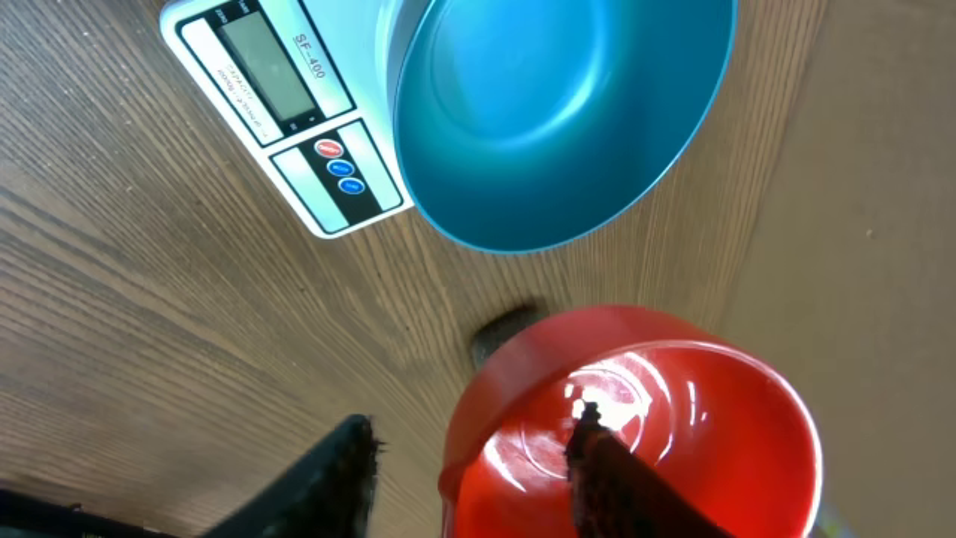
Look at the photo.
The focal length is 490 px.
- If a printed copy of the photo were rotated by 180 degrees once, where would the red button at pixel (330,148) be, right or left?
= right
- Mirror this picture across its vertical midline: is the display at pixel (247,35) now right or left of centre?
= right
- If you counted objects on each side of the photo's vertical midline, which side's count, left or right, would include the display?
= left
- Hit the scale at pixel (290,60) sideways toward the nearest side edge of the frame. Which way is that, right or left?
= left
